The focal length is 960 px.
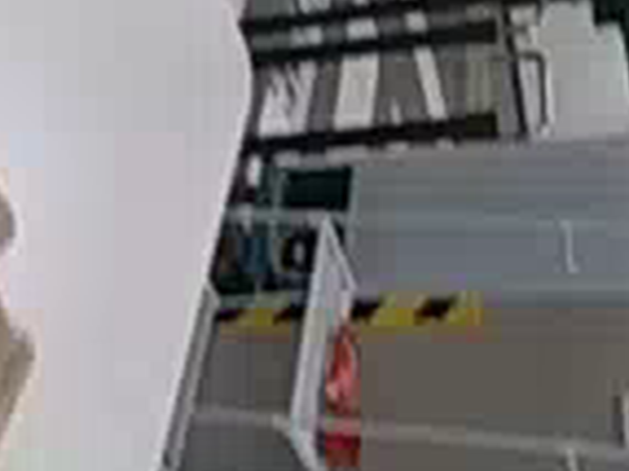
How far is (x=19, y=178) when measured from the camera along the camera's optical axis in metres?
0.486

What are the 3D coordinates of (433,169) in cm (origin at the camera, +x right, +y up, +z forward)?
(33.5, 19.4, 280.7)

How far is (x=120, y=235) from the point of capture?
58.6cm

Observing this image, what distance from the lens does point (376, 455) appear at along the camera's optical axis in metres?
2.275

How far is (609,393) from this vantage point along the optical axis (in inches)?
89.15

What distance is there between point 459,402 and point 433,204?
0.603 m

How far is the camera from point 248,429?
241.2cm

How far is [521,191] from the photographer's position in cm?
266.6

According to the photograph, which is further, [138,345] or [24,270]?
[138,345]

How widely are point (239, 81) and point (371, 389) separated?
1.707m

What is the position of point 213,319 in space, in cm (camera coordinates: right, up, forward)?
(-28.7, -23.0, 266.6)

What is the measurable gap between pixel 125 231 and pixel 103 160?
0.050m

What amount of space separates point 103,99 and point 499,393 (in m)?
1.896

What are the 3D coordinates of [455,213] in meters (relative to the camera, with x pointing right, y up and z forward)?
(0.366, 0.062, 2.595)

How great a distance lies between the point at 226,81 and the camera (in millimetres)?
776

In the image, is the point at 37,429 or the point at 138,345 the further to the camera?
the point at 138,345

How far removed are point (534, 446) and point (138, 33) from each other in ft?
4.988

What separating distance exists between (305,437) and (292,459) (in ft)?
0.956

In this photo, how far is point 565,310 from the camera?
7.998ft

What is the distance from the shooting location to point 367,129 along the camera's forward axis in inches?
90.39
